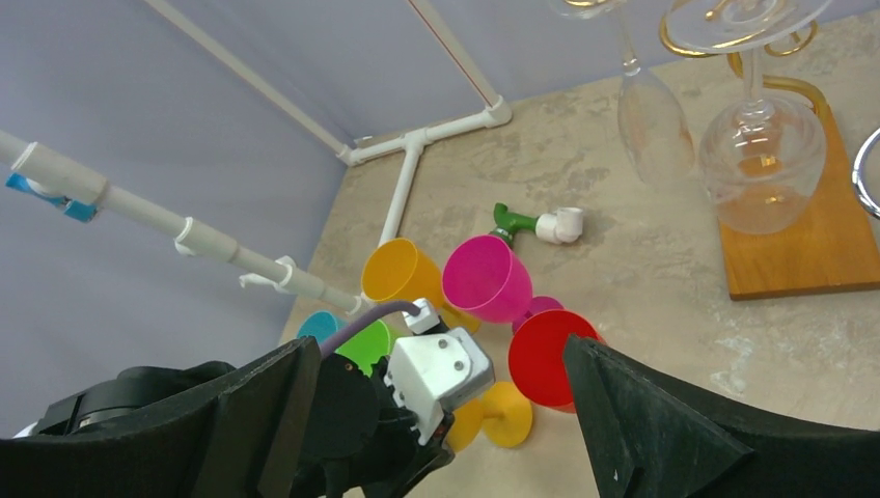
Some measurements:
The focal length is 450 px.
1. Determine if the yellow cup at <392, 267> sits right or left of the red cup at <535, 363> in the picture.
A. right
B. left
B
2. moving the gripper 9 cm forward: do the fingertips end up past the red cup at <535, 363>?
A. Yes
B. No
B
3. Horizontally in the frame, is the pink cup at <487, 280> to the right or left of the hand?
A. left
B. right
B
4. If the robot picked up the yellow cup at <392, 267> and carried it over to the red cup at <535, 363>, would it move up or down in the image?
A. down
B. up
A
